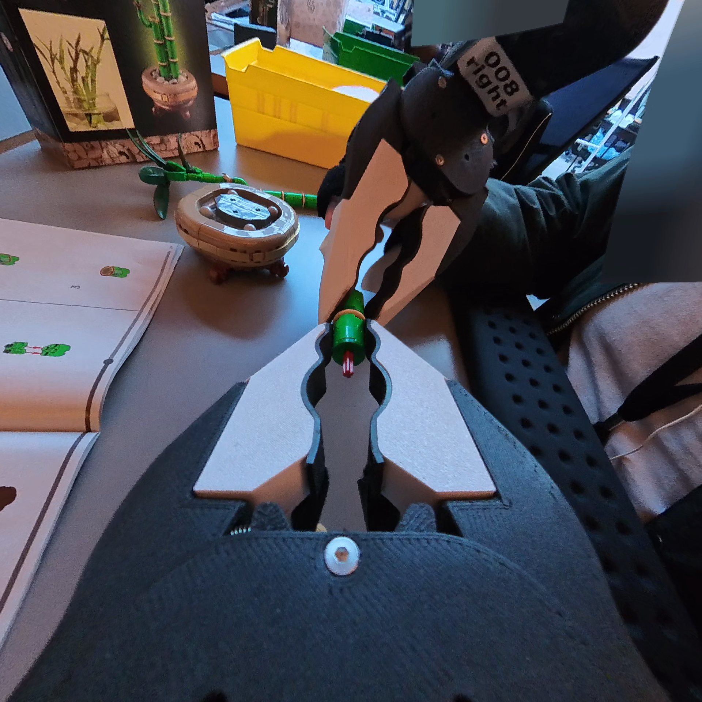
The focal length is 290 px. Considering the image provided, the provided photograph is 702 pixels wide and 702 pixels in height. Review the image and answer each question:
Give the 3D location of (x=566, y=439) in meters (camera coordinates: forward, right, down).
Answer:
(0.224, 0.164, 0.067)

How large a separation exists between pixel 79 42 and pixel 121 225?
6.64 inches

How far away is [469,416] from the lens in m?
0.082

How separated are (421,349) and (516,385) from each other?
0.279 ft

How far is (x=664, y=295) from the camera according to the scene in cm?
23.3

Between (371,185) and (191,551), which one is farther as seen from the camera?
(371,185)

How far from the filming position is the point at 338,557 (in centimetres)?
5.3

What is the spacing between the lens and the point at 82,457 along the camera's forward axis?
157 millimetres

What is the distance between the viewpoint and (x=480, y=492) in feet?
0.209

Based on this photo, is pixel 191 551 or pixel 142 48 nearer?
pixel 191 551

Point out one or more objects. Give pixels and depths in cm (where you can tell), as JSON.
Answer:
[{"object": "tan pot", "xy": [237, 232], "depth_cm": 23.3}, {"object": "yellow bin", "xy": [296, 110], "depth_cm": 42.6}, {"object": "pale ring", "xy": [347, 312]}, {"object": "box", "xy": [110, 76], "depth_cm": 30.1}, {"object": "grey table", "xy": [212, 334], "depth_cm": 23.2}, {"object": "open booklet", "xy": [76, 323], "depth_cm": 20.3}]

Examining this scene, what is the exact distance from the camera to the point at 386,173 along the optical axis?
0.157 m

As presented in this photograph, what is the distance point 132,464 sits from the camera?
0.539 feet

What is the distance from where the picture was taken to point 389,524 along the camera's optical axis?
0.175m

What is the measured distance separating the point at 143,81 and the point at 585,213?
19.67 inches

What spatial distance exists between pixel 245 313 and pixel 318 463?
0.671 feet

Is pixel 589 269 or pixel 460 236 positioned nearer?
pixel 460 236

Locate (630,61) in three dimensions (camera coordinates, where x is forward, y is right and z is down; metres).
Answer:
(0.831, 0.789, -0.817)
